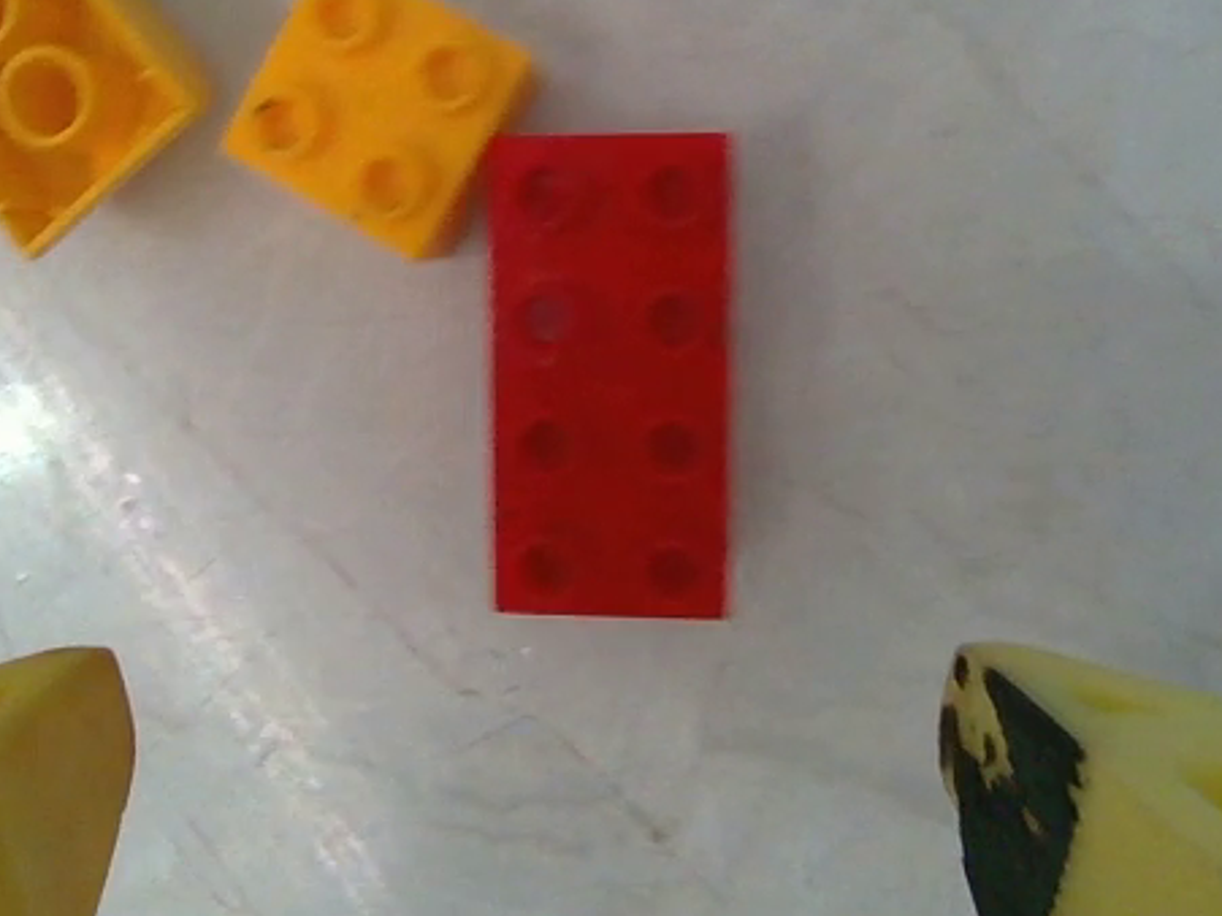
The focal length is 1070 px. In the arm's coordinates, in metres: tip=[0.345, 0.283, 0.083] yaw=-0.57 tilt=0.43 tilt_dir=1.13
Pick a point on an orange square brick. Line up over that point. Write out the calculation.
Orange square brick: pixel (377, 98)
Spot straight below the gripper: (554, 566)
Gap right in the picture ≈ -0.022 m
Gap up in the picture ≈ 0.061 m
Picture right, in the arm's axes = (cos(yaw), sin(yaw)) = (cos(-0.57), sin(-0.57)) = (0.842, -0.540)
Picture up, in the arm's axes = (-sin(yaw), cos(yaw)) = (0.540, 0.842)
Move = gap right · picture right + gap up · picture up = -0.022 · (0.842, -0.540) + 0.061 · (0.540, 0.842) = (0.014, 0.063) m
Goal = tip + move = (0.345, 0.283) + (0.014, 0.063) = (0.359, 0.346) m
Length of the move = √(0.014² + 0.063²) = 0.065 m
Already lined up (within 0.02 m)? 0.065 ≥ 0.02, so no
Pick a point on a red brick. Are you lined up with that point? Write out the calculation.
Red brick: pixel (611, 372)
Spot straight below the gripper: (554, 566)
Gap right in the picture ≈ 0.008 m
Gap up in the picture ≈ 0.025 m
Picture right, in the arm's axes = (cos(yaw), sin(yaw)) = (cos(-0.57), sin(-0.57)) = (0.842, -0.540)
Picture up, in the arm's axes = (-sin(yaw), cos(yaw)) = (0.540, 0.842)
Move = gap right · picture right + gap up · picture up = 0.008 · (0.842, -0.540) + 0.025 · (0.540, 0.842) = (0.020, 0.017) m
Goal = tip + move = (0.345, 0.283) + (0.020, 0.017) = (0.365, 0.300) m
Length of the move = √(0.020² + 0.017²) = 0.026 m
Lined up (within 0.02 m)? 0.026 ≥ 0.02, so no
